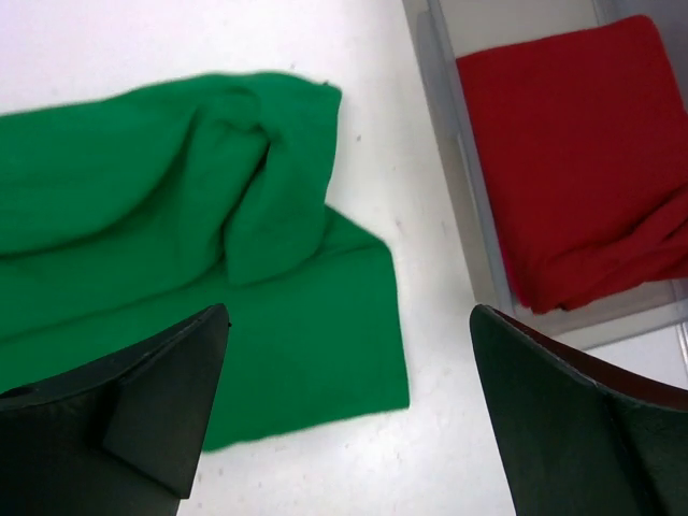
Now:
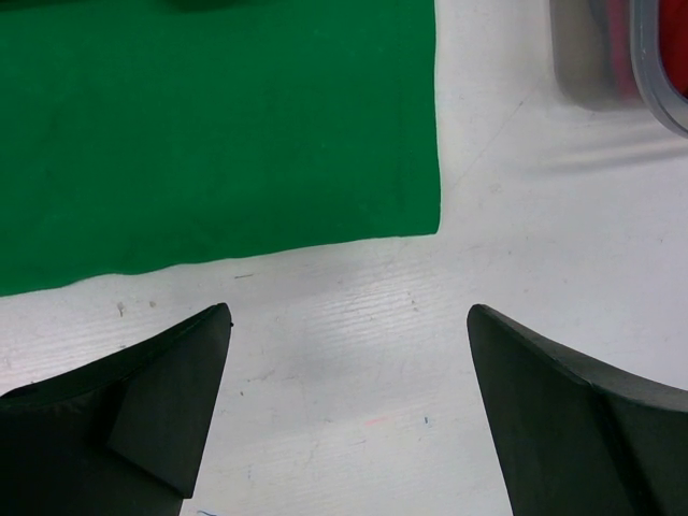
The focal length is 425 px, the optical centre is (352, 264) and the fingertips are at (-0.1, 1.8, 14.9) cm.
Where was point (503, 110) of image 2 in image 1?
[445, 319]
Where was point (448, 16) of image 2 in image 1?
[403, 271]
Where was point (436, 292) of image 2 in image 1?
[414, 447]
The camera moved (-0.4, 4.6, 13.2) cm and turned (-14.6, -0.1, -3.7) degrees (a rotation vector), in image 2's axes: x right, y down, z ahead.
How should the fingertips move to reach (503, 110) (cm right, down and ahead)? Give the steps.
In image 1: (445, 319)
Lens distortion: small
With the camera's turn undone = (445, 319) rotated by (14.6, 0.1, 3.7) degrees = (445, 216)
Shift in y = 216 − 110 = 106 px
Pixels from centre = 216 − 264 = -48 px
Depth = (focal length × move down − pixels from centre × move ahead) ÷ shift = (425 × 4.6 − (-48) × 13.2) ÷ 106 = (1955 − (-633.6)) ÷ 106 = 2588.6 ÷ 106 = 24.4 cm
Right of the camera = (x − centre x) × depth ÷ focal length = (503 − 352) × 24.4 ÷ 425 = 8.7 cm
Down from the camera = (y − centre y) × depth ÷ focal length = (110 − 264) × 24.4 ÷ 425 = -8.8 cm
Offset = (right, down, depth) − fingertips = (8.7, -8.8, 24.4) − (-0.1, 1.8, 14.9) = (8.8, -10.6, 9.5) cm
Between the fingers? no
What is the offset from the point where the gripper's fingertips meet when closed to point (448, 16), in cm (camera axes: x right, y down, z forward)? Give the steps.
In image 1: (403, 271)
Lens distortion: small
With the camera's turn undone = (403, 271) rotated by (14.6, 0.1, 3.7) degrees = (408, 164)
Shift in y = 164 − 16 = 148 px
Pixels from centre = 164 − 264 = -100 px
Depth = (focal length × move down − pixels from centre × move ahead) ÷ shift = (425 × 4.6 − (-100) × 13.2) ÷ 148 = (1955 − (-1320)) ÷ 148 = 3275 ÷ 148 = 22.1 cm
Right of the camera ≈ 5.1 cm
Down from the camera ≈ -13.1 cm
Offset = (right, down, depth) − fingertips = (5.1, -13.1, 22.1) − (-0.1, 1.8, 14.9) = (5.2, -14.9, 7.2) cm
Between the fingers? no
